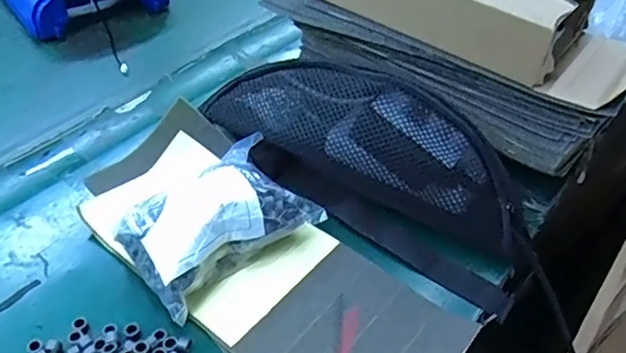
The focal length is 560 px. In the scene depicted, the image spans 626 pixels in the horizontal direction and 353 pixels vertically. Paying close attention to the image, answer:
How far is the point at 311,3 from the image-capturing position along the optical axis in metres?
0.540

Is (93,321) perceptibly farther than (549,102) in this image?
No

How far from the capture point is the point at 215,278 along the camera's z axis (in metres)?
0.408

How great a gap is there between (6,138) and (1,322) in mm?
201

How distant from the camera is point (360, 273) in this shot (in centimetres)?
41.6

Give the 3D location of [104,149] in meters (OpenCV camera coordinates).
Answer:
(-0.190, -0.025, 0.508)

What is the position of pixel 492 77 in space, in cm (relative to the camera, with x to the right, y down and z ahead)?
(15.4, -8.5, 47.9)

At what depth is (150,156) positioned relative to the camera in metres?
0.484

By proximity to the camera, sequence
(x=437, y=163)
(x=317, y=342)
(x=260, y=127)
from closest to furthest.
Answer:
(x=317, y=342) → (x=437, y=163) → (x=260, y=127)

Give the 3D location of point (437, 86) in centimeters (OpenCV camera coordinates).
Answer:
(11.4, -8.2, 50.5)

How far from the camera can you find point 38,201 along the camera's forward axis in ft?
1.522

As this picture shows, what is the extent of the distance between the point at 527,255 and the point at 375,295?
4.99 inches

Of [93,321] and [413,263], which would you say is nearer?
[93,321]

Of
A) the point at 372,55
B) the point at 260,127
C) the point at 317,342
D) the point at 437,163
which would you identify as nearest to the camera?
the point at 317,342

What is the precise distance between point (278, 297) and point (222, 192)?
85 millimetres

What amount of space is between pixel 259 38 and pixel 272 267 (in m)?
0.334

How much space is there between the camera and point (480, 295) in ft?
1.352

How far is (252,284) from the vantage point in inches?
16.09

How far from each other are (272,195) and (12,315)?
197mm

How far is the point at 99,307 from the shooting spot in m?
0.390

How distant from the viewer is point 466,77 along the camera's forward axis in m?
0.489

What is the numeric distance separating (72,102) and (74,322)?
259 millimetres

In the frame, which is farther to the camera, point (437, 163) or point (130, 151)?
point (130, 151)
